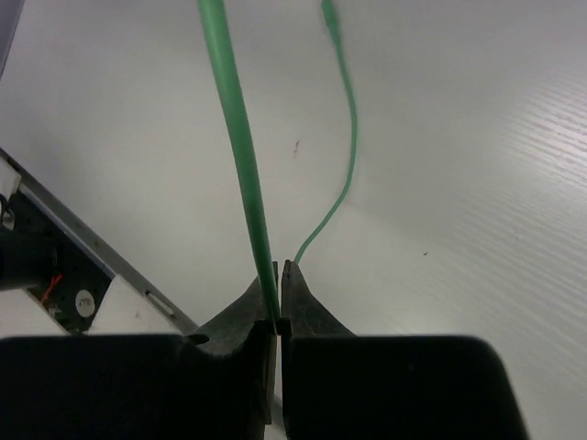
Can you tell me which is farther away, the spot at <301, 217> or the spot at <200, 135>?
(a) the spot at <200, 135>
(b) the spot at <301, 217>
Answer: a
Guess how far the spot at <308, 213> is from the lens.
(a) 0.28 meters
(b) 0.55 meters
Answer: a
Give the depth of the spot at <520, 151> relative to the camera.
(a) 1.14 meters
(b) 0.66 meters
(c) 0.38 meters
(d) 0.22 meters
Answer: d
What's the depth of the spot at <114, 186> in this frame?
(a) 1.13 meters
(b) 0.38 meters
(c) 0.66 meters
Answer: b
Find the distance between the spot at <81, 318> and the camera.
(a) 0.80 meters
(b) 1.61 meters
(c) 0.39 meters
Answer: c
